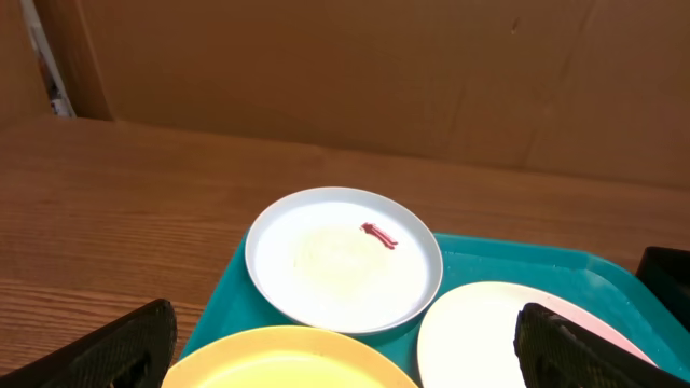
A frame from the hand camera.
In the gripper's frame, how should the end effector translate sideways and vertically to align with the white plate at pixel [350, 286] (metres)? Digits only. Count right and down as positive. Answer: [0.004, 0.146]
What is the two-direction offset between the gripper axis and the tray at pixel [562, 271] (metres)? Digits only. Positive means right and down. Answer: [0.232, 0.166]
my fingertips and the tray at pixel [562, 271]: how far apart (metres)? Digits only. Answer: 0.366
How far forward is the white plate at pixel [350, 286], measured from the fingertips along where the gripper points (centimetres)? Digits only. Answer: 18.3
